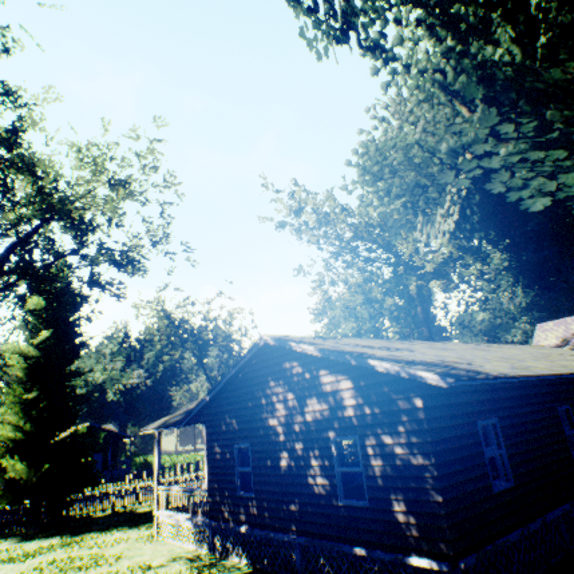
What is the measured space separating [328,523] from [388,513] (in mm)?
2166

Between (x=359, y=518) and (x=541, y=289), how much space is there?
13.7m

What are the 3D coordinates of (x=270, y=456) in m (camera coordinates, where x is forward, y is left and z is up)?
(13.93, 0.47, -5.27)

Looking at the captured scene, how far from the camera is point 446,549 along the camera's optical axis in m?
9.08

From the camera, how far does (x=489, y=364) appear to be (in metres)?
11.9

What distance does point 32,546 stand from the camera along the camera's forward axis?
21440 mm

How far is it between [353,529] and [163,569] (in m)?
7.62

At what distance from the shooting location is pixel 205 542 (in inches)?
657

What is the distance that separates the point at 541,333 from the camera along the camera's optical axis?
4707cm

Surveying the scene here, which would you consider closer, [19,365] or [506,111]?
[506,111]

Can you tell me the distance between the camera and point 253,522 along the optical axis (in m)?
14.3

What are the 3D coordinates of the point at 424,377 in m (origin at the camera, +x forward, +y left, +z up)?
(9.18, -2.94, -1.89)

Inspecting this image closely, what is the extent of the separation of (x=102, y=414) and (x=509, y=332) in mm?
70633

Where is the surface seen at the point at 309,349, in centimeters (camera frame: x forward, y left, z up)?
(1218, -66, -172)

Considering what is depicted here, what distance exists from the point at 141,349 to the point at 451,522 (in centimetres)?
7379

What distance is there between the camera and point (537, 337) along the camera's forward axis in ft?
154

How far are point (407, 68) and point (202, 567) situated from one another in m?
16.6

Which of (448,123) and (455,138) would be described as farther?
(448,123)

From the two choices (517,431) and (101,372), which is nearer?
(517,431)

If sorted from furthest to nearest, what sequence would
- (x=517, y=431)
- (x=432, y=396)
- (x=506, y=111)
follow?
(x=506, y=111) → (x=517, y=431) → (x=432, y=396)

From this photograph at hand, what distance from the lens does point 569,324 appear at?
149 feet

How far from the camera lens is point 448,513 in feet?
30.3

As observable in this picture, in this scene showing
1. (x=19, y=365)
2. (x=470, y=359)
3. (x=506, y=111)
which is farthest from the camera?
(x=19, y=365)
